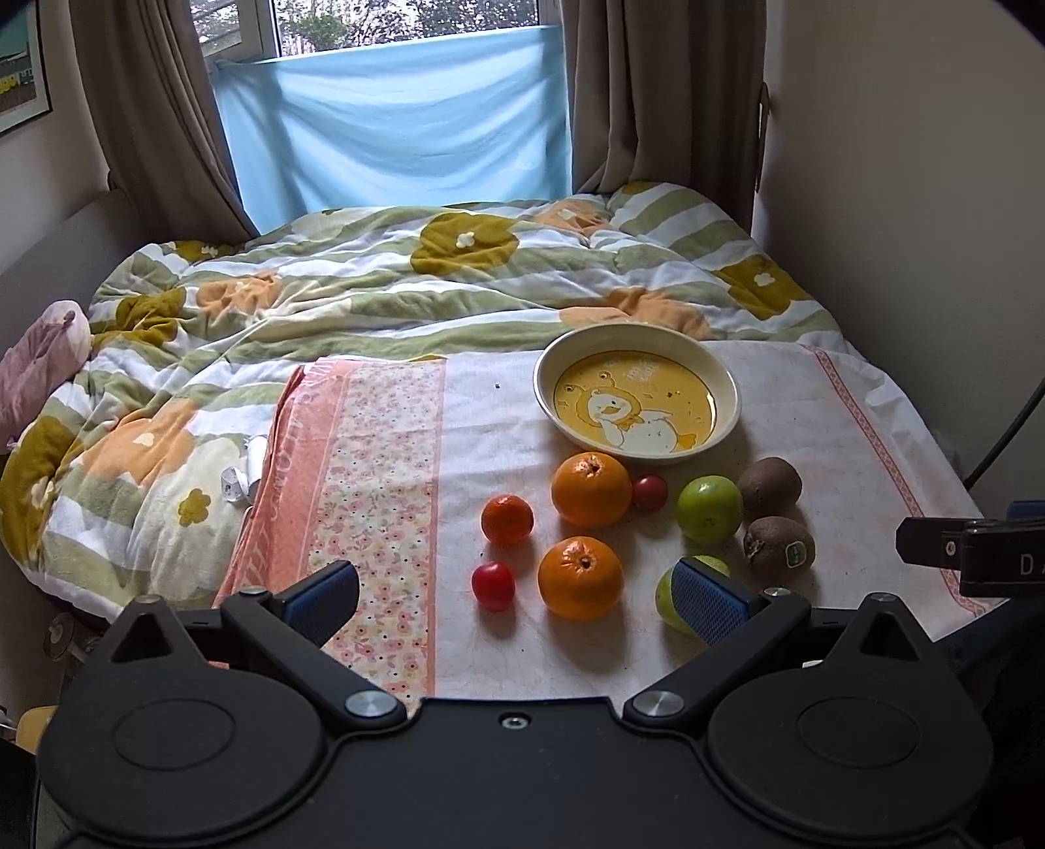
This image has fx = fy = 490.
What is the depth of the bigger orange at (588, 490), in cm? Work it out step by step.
Physical span ≈ 6.0 cm
Opposite edges: (550, 490), (631, 490)
Span in the image = 631 - 550 = 81 px
Depth = focal length × physical span / span in the image = 490 × 6.0 / 81 = 36.3 cm
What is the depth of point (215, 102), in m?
1.014
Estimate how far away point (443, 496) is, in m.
0.405
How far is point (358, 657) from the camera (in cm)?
31.0
